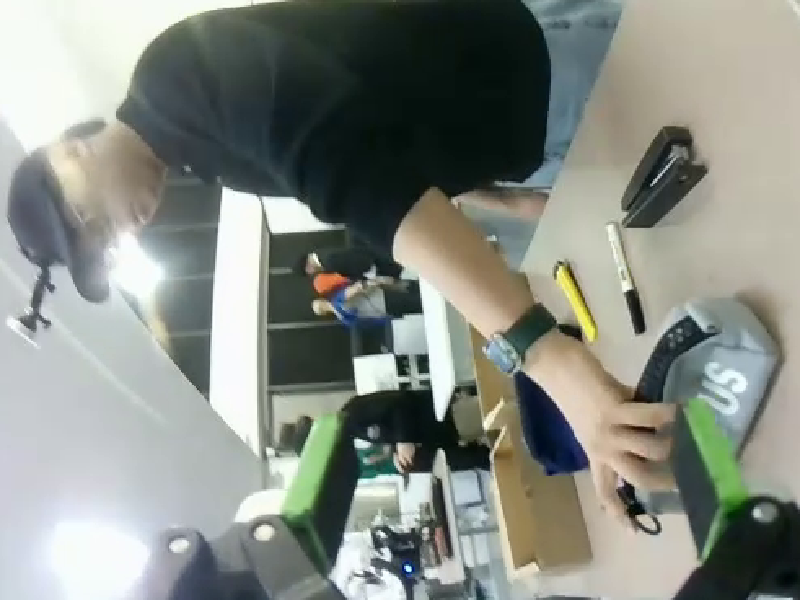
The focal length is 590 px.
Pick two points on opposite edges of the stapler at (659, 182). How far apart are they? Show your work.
Actual span: about 5.2 cm
Endpoints: (639, 163), (679, 200)
Span in the image = sqrt((679 - 639)^2 + (200 - 163)^2) = 54 px
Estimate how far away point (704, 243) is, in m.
0.502
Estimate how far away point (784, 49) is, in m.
0.371
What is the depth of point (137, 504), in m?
2.654
